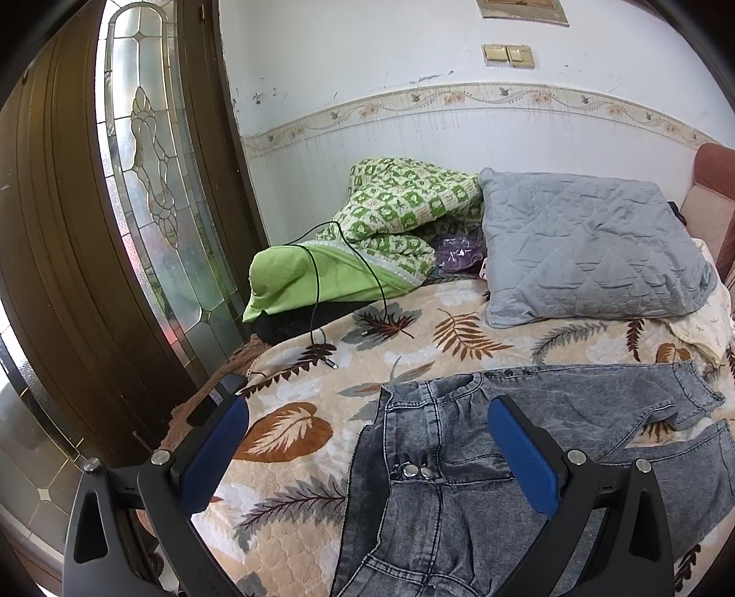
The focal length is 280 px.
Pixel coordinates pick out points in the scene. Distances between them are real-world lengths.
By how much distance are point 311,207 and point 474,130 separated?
2.285 feet

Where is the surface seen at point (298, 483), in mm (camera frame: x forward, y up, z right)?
(311, -216, -87)

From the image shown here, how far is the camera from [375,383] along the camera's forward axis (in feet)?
1.52

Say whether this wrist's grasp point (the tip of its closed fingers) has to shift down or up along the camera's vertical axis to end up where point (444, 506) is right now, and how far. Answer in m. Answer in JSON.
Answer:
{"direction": "down", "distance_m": 0.157}

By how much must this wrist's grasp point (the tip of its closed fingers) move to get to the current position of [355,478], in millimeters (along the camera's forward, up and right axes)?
(151, -148, -12)

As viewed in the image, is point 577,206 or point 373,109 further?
point 373,109

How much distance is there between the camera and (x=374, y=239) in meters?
0.64

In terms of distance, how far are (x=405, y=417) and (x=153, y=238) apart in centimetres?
84.5

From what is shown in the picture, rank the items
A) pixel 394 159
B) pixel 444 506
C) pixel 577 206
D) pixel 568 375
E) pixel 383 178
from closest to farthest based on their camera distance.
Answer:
pixel 444 506 → pixel 568 375 → pixel 577 206 → pixel 383 178 → pixel 394 159

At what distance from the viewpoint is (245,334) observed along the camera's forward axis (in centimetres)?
104.6

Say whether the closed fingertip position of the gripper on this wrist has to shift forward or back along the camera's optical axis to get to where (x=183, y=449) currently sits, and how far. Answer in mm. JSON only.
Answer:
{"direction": "back", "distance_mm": 62}

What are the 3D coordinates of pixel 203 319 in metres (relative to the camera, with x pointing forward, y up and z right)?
(0.859, -0.013, -0.564)

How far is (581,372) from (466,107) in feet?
2.76

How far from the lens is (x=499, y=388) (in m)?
0.36

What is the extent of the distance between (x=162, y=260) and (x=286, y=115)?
72.1cm

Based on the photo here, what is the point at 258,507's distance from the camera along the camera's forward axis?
28.1cm

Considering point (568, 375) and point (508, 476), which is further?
point (568, 375)

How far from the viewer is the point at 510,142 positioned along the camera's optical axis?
705mm

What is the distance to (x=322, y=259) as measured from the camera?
574 millimetres

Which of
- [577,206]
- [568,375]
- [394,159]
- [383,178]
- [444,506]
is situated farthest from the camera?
[394,159]

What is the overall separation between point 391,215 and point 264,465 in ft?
1.80

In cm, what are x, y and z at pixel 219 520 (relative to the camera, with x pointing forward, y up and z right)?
(26.2, -27.1, -19.5)

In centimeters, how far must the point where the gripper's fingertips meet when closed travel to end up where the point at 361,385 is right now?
34.5

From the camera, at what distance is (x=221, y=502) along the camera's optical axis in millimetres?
285

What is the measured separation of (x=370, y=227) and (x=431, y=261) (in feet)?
0.55

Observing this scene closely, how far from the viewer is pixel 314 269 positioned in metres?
0.57

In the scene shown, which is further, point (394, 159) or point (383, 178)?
point (394, 159)
